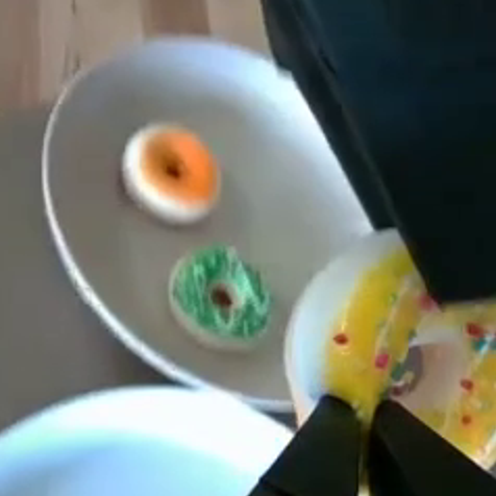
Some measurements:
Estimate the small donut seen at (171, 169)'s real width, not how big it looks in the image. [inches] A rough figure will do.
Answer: 2 inches
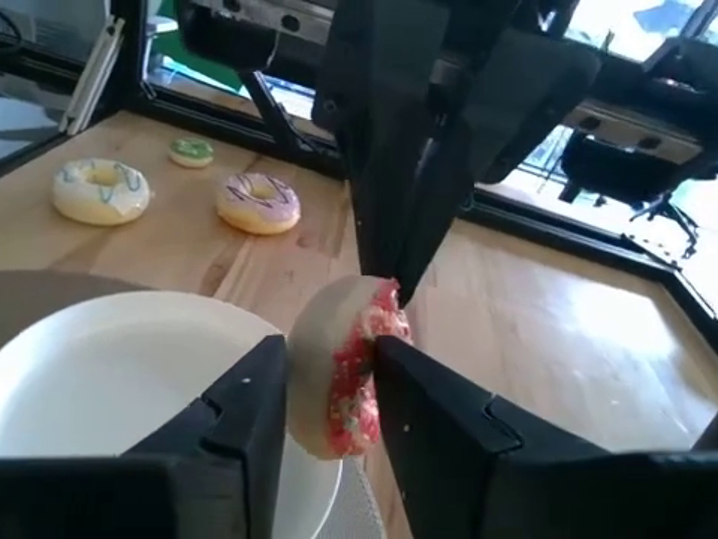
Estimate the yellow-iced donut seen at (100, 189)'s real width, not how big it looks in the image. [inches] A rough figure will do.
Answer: 3 inches
